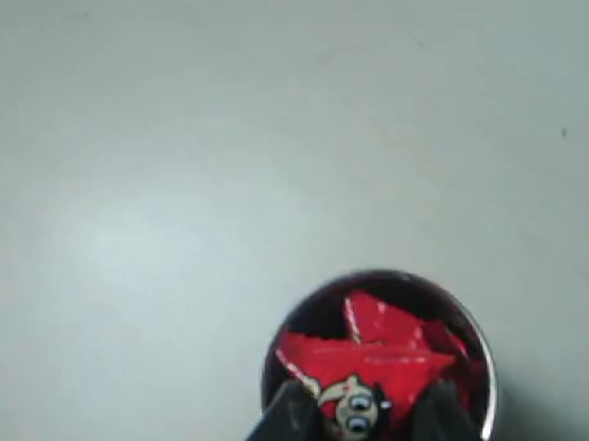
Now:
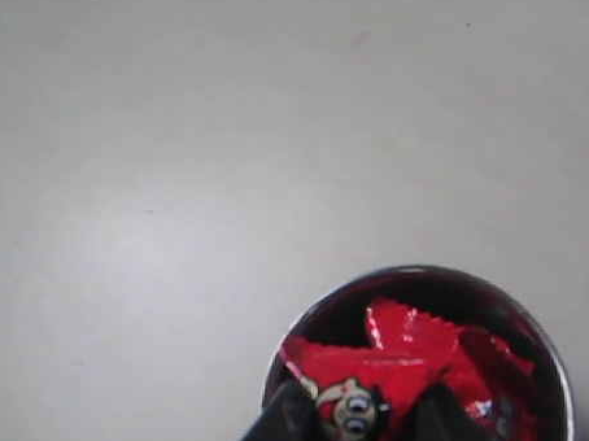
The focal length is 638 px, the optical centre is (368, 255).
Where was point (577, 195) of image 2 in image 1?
[518, 199]
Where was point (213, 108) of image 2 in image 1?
[200, 125]
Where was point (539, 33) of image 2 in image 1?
[486, 54]
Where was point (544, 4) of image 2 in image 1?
[490, 28]
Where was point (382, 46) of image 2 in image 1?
[349, 67]
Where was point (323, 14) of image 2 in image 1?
[296, 38]
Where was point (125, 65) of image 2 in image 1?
[117, 86]
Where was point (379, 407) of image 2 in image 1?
moved
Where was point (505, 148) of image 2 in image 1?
[457, 158]
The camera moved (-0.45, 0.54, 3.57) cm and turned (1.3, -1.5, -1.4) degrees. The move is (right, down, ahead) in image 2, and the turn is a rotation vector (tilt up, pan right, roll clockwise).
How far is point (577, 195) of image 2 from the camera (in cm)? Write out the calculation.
In image 1: (518, 199)
Lens distortion: small
With the camera's turn undone = (518, 199) rotated by (-1.3, 1.5, 1.4) degrees = (537, 217)
Parallax in x = 537 - 577 = -40 px
Pixels from centre = 537 - 368 = 169 px
Depth = (focal length * move right - pixels from centre * move ahead) / parallax = (638 * (-0.45) - 169 * 3.57) / (-40) = (-287.1 - 603.33) / (-40) = -890.43 / (-40) = 22.3 cm
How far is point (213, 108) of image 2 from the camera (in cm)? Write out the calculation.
In image 1: (200, 125)
Lens distortion: small
With the camera's turn undone = (200, 125) rotated by (-1.3, 1.5, 1.4) degrees = (221, 137)
Parallax in y = 137 - 108 = 29 px
Pixels from centre = 137 - 255 = -118 px
Depth = (focal length * move down - pixels from centre * move ahead) / parallax = (638 * 0.54 - (-118) * 3.57) / 29 = (344.52 - (-421.26)) / 29 = 765.78 / 29 = 26.4 cm
